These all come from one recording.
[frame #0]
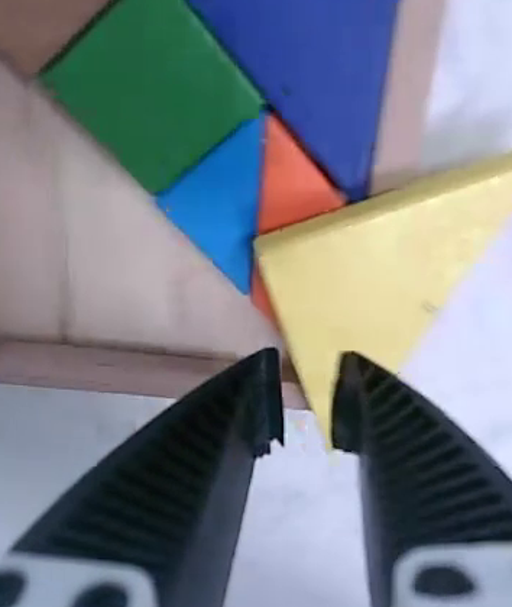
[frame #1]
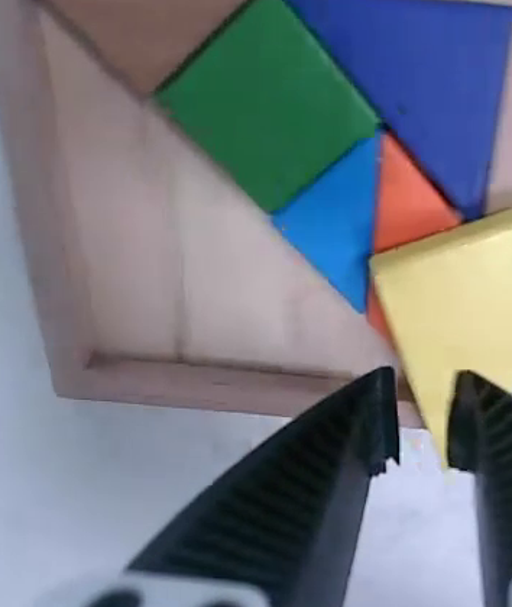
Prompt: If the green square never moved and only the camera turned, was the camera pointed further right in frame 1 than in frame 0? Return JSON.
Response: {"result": "no"}

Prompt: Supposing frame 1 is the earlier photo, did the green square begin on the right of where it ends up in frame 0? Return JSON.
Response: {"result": "yes"}

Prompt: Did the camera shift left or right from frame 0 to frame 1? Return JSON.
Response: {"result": "left"}

